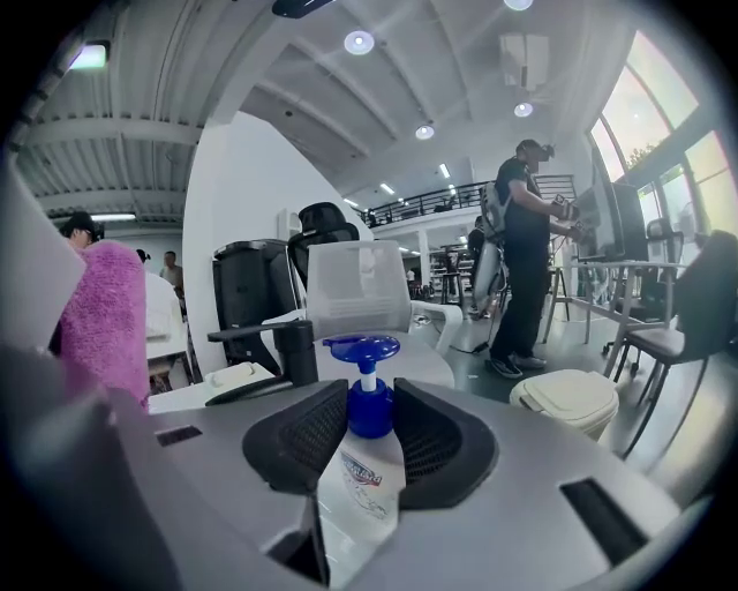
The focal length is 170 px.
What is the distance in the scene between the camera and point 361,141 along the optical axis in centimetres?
481.4

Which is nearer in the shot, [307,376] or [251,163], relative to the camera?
[307,376]

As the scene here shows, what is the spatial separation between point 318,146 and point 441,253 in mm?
5423

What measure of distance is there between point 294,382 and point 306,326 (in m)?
0.06

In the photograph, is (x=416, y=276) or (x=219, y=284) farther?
(x=416, y=276)

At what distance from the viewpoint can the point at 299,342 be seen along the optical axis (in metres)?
0.17

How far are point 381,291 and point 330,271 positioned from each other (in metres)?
0.25

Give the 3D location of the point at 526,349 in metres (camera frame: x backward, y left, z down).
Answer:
(-0.894, -1.030, 0.349)

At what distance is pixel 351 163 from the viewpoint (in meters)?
5.49

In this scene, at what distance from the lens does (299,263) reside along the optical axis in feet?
3.66

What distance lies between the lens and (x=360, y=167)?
558.1cm

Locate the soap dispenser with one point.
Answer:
(364,469)

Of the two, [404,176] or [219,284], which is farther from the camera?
[404,176]

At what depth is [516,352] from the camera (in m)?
0.96

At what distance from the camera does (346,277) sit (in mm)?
800

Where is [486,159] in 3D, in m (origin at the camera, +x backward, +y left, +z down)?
(-4.050, -3.656, -4.276)

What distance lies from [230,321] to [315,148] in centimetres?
638.1

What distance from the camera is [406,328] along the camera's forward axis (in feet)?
2.64
